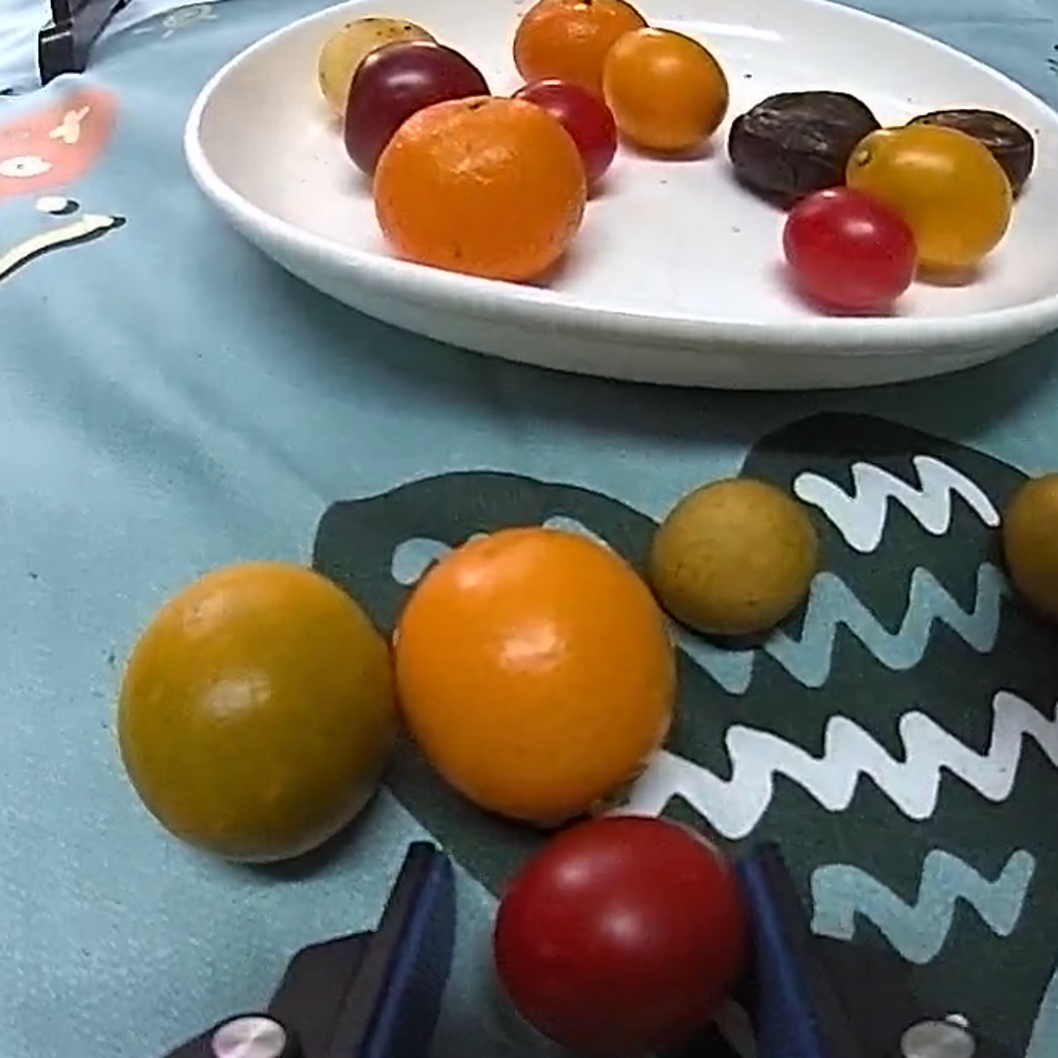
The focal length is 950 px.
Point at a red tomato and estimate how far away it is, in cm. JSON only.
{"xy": [622, 938], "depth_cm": 9.9}
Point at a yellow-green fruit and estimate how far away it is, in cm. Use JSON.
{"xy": [256, 709], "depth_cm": 10.7}
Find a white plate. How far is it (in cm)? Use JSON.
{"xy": [1037, 113], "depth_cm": 24.7}
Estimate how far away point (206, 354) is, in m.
0.19
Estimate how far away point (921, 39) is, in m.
0.28
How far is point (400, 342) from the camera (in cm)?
19.3
